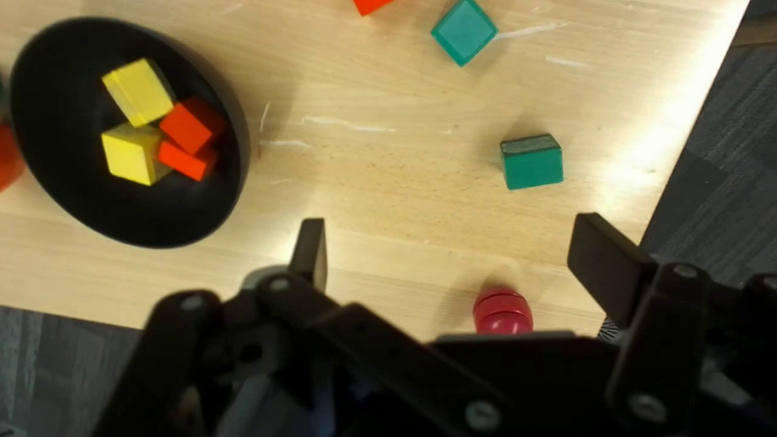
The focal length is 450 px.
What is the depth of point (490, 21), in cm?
30.7
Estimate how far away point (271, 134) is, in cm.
39.3
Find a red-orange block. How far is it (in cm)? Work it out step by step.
Pixel: (192, 125)
Endpoints: (175, 143), (209, 107)
Span in pixels = sqrt((209 - 175)^2 + (143 - 107)^2) = 50 px
Real span: about 4.1 cm
Distance from the camera = focal length * real span / span in pixels = 450 * 4.1 / 50 = 36.9 cm
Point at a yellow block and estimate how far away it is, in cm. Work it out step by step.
Pixel: (133, 82)
Endpoints: (118, 104), (163, 79)
Span in pixels = sqrt((163 - 118)^2 + (104 - 79)^2) = 51 px
Real span: about 3.8 cm
Distance from the camera = focal length * real span / span in pixels = 450 * 3.8 / 51 = 33.5 cm
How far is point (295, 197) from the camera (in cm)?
41.5
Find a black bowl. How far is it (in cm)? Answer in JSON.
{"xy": [166, 214], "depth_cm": 38.5}
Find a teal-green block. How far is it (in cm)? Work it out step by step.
Pixel: (532, 162)
Endpoints: (503, 166), (561, 157)
Span in pixels = sqrt((561 - 503)^2 + (166 - 157)^2) = 59 px
Real span: about 4.2 cm
Distance from the camera = focal length * real span / span in pixels = 450 * 4.2 / 59 = 32.0 cm
